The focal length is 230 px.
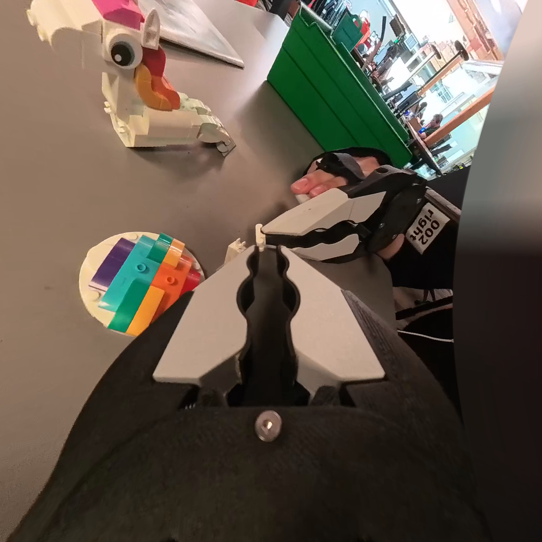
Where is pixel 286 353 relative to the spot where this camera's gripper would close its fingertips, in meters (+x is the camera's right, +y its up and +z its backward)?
(0.012, -0.076, -0.017)

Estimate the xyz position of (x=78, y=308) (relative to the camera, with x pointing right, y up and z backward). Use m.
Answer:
(-0.091, -0.017, -0.107)

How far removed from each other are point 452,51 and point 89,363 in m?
6.72

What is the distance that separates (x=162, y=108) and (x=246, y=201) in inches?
3.73

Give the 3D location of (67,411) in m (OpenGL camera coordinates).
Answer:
(-0.081, -0.056, -0.091)

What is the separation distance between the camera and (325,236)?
0.19 meters

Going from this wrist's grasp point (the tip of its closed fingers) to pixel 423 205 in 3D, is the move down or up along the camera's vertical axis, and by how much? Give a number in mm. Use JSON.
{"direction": "up", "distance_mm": 47}

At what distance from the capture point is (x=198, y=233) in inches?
6.65

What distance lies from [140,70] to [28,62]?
0.09 meters

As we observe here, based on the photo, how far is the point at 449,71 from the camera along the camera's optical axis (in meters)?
4.34

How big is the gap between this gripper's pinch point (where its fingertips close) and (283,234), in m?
0.02

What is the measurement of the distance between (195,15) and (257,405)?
0.49 m

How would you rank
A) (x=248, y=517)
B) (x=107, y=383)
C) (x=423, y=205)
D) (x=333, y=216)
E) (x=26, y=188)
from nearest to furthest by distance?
(x=248, y=517), (x=107, y=383), (x=26, y=188), (x=333, y=216), (x=423, y=205)

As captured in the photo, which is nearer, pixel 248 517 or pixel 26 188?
pixel 248 517

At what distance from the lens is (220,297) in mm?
92

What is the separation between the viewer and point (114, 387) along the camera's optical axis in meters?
0.06

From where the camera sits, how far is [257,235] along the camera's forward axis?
161 millimetres

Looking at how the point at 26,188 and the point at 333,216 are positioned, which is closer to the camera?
the point at 26,188

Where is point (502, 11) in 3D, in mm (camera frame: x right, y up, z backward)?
(3823, 4284, -3753)

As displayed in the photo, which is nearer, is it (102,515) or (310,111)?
(102,515)

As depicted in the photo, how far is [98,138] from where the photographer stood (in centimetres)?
15.1

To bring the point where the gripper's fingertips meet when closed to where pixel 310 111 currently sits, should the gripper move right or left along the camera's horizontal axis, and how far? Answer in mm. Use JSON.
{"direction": "right", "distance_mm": 70}

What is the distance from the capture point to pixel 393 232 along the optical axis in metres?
0.23

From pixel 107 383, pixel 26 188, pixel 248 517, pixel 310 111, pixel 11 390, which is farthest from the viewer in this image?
pixel 310 111

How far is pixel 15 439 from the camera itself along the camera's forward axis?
0.08 metres

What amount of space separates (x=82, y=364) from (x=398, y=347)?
0.419 ft

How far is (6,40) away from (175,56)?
0.519ft
